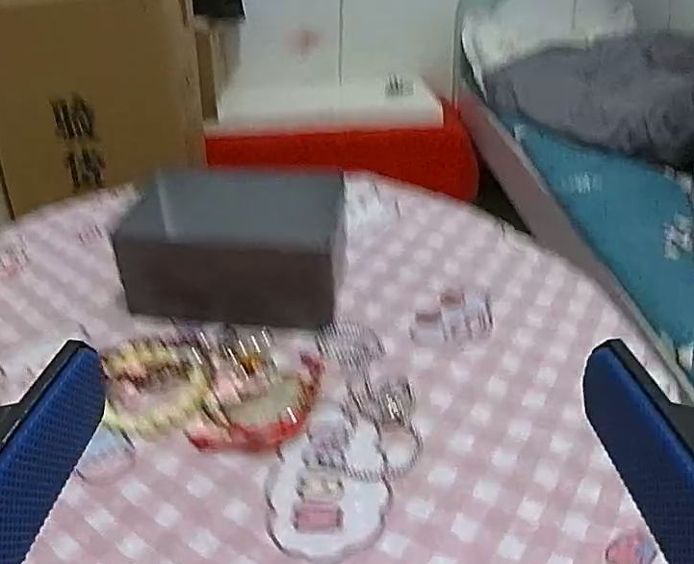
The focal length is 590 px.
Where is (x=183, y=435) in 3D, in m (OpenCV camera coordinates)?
(-0.088, 0.086, 0.311)

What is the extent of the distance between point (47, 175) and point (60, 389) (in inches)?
51.08

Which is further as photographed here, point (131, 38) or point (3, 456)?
point (131, 38)

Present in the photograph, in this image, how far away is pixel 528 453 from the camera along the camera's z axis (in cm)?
29.8

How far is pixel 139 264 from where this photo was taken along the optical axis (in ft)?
1.193

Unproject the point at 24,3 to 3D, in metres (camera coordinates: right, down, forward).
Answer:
(-0.656, -0.533, 0.971)

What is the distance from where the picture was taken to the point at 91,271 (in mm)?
433

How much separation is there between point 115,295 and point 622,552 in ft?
1.184

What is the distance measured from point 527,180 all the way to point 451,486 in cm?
114.0

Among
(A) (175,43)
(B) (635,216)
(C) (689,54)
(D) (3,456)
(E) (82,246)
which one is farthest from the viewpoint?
(C) (689,54)

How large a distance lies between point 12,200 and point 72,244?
0.966m

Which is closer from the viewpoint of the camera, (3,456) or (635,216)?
(3,456)

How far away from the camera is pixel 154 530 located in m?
0.260

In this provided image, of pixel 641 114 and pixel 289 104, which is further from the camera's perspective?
pixel 289 104

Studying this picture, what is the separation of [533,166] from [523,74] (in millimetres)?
371

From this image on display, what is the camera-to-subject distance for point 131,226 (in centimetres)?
38.7

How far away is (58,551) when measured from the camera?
0.242 metres

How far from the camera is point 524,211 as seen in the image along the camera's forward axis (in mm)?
1354

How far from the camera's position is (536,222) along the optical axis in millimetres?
1283

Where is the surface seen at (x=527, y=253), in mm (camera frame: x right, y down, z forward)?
(141, -20, 451)

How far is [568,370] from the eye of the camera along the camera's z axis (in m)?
0.347

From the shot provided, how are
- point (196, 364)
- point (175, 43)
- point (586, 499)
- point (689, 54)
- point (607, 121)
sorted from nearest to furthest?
point (586, 499)
point (196, 364)
point (175, 43)
point (607, 121)
point (689, 54)

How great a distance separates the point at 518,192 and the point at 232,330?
1.144 metres
